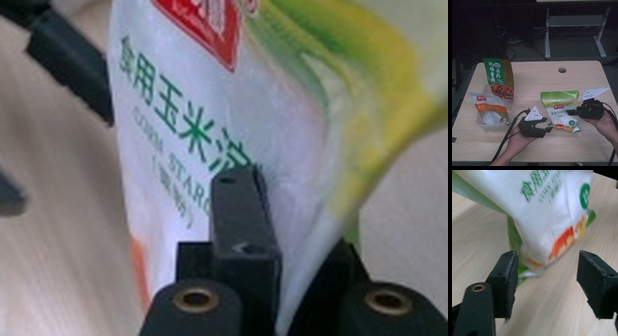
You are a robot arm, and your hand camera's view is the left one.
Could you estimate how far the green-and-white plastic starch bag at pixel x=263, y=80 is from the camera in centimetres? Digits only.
10.5
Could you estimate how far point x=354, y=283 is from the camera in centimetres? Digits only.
7.8
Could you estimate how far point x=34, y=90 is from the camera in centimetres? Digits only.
30.7
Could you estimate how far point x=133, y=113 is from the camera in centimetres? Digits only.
16.6
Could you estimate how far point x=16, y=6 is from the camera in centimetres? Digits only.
18.0
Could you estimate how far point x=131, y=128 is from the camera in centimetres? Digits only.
16.9
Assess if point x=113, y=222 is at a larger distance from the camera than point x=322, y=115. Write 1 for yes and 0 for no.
1
